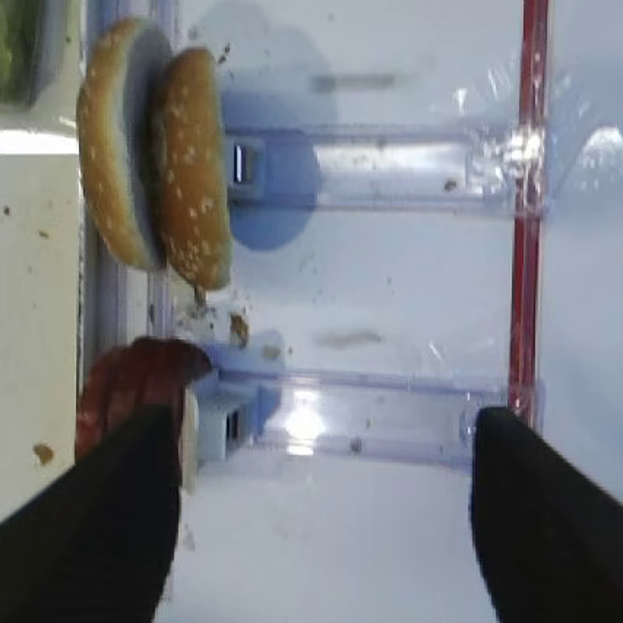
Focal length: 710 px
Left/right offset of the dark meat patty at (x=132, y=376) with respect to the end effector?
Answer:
Left 7.5cm.
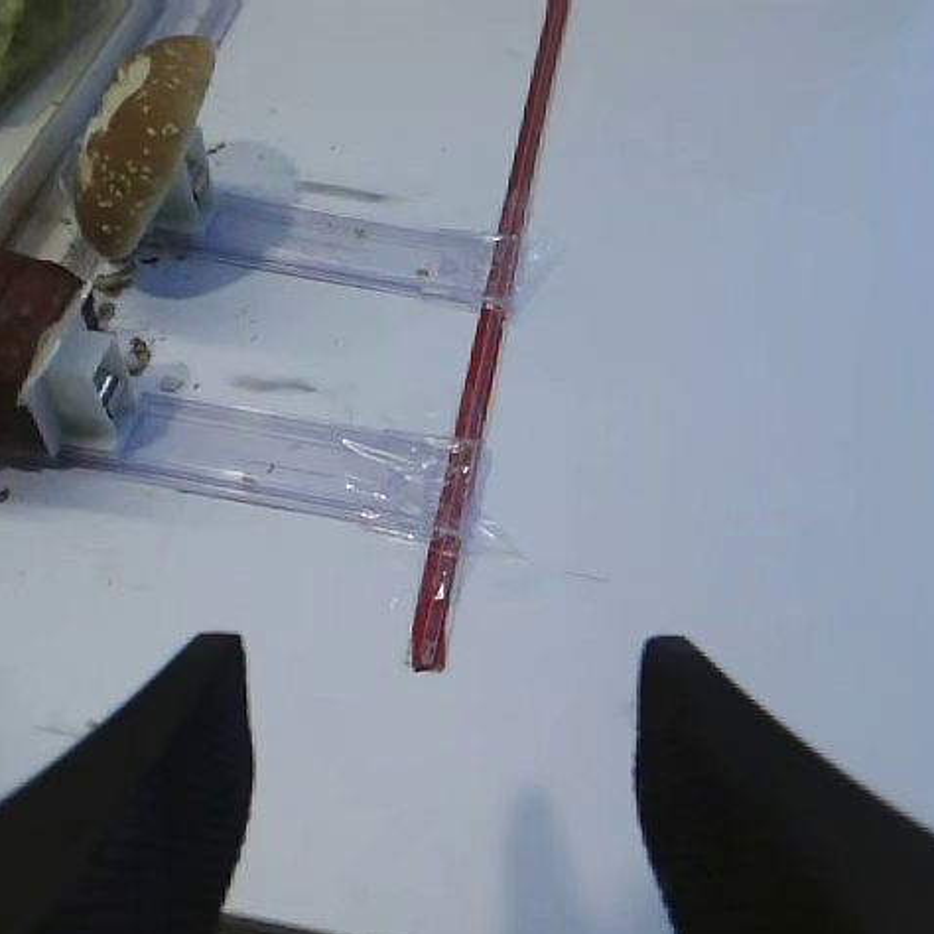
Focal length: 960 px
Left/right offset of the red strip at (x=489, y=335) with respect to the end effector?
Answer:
Right 1.9cm.
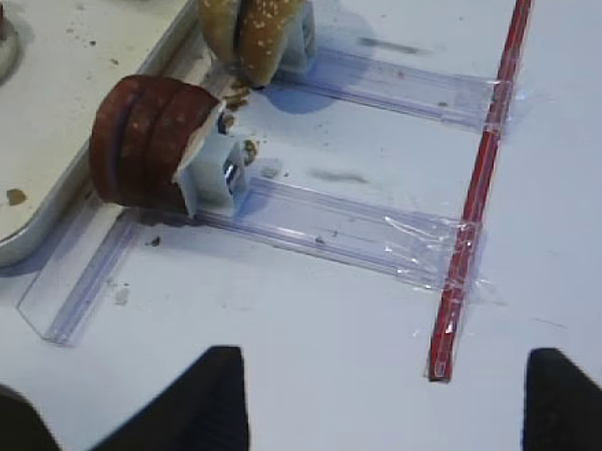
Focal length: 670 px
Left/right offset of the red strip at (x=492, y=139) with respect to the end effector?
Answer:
Right 6.3cm.
